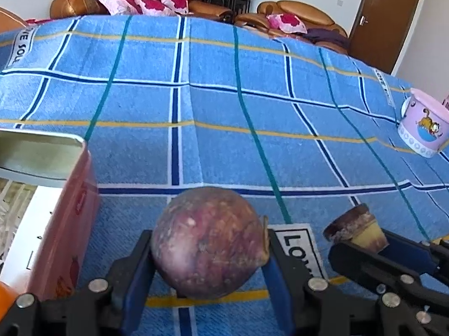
Q1. If the robot visits the round purple passion fruit located at column 207, row 248 first and then the pink cartoon cup, which way does it travel between them, right or left?
A1. right

Q2. If you cut the picture in two and binned the half without the pink cartoon cup, which half, right or left, did you bin?
A2. left

Q3. If a second camera were placed far out along the first camera's view direction, facing back at it, which object would it see as more distant, the pink cartoon cup or the round purple passion fruit located at column 207, row 248?
A3. the round purple passion fruit

Q4. If the camera faces along -z, as in OpenGL, which would have the larger z coordinate, the round purple passion fruit located at column 207, row 248 or the pink cartoon cup?
A4. the round purple passion fruit

Q5. Moving your eyes upward from the bottom of the picture, which do you hit first: the round purple passion fruit located at column 207, row 248 or the pink cartoon cup?
A5. the round purple passion fruit

